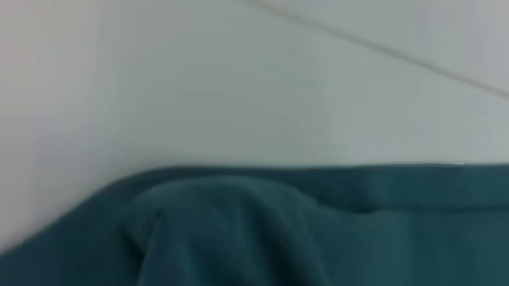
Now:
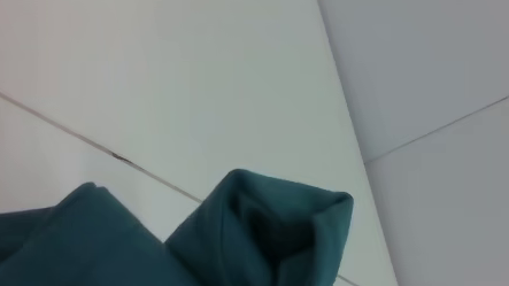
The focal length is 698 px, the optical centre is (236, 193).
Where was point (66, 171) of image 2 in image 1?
[508, 130]
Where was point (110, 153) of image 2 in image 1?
out of view
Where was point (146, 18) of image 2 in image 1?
out of view
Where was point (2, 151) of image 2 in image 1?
[466, 123]
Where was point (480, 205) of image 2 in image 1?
out of view
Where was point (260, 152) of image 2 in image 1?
out of view
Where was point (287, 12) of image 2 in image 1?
out of view
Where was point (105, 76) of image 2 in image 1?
out of view
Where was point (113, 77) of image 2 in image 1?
out of view
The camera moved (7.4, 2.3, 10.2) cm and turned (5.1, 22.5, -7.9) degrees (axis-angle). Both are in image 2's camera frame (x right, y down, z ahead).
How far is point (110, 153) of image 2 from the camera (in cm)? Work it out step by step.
In image 1: out of view, so can't triangulate
Estimated depth ≈ 39.3 cm
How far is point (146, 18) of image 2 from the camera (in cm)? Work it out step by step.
In image 1: out of view, so can't triangulate
Estimated depth ≈ 49.2 cm
